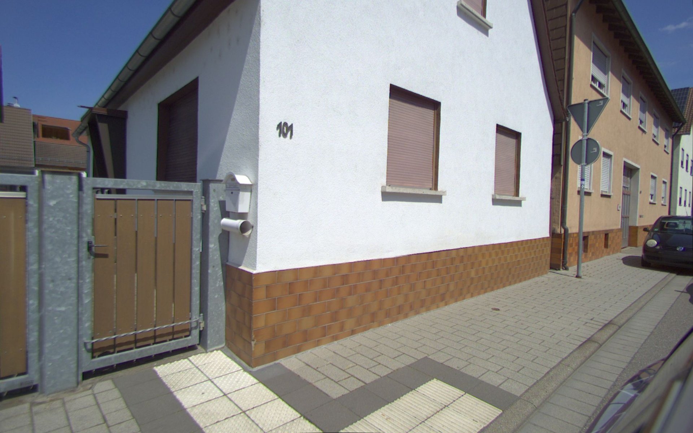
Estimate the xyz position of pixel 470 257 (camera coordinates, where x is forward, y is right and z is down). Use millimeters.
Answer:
(5643, 2023, 684)

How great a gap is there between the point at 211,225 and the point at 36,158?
4008 centimetres

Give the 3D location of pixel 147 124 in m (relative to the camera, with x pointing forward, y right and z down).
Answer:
(6.04, -3.27, -1.43)

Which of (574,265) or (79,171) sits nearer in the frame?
(79,171)

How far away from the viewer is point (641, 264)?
9906 millimetres

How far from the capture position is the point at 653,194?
17134mm

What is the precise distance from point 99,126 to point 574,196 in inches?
438

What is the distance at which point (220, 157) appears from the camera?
3.79m

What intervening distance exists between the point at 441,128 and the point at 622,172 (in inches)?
454

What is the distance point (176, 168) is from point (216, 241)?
241 centimetres

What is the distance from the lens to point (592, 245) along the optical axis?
34.1ft

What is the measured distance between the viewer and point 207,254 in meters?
3.54

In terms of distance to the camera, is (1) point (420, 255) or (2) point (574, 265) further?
(2) point (574, 265)

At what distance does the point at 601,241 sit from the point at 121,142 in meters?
13.0

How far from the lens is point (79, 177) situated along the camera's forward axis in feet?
9.14

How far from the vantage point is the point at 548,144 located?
25.7 ft

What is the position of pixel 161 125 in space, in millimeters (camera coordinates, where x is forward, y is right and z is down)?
(5629, -2827, -1310)

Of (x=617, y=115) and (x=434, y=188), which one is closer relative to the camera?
(x=434, y=188)

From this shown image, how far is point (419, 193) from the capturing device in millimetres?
4797

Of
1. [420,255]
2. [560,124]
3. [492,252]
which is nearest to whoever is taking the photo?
[420,255]

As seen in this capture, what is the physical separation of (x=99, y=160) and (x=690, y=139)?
3739 cm

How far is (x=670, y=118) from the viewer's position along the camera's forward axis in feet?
66.1

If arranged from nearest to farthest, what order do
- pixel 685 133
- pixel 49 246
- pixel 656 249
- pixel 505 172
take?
1. pixel 49 246
2. pixel 505 172
3. pixel 656 249
4. pixel 685 133
